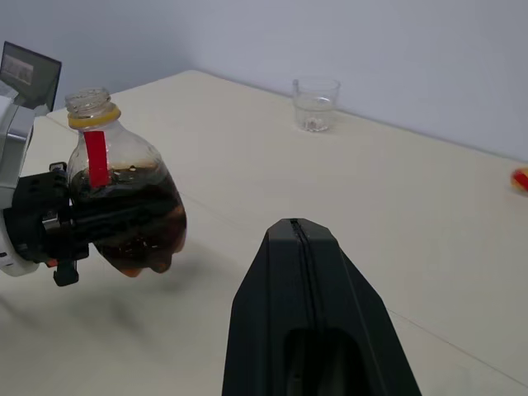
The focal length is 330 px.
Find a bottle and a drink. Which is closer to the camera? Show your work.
Bottle: at (125, 168), depth ≈ 22.3 cm
Drink: at (145, 247), depth ≈ 24.7 cm
Compare the depths: 22.3 < 24.7
Closer to the camera: bottle
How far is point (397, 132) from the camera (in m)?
0.575
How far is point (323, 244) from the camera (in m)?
0.075
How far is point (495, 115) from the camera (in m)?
0.500
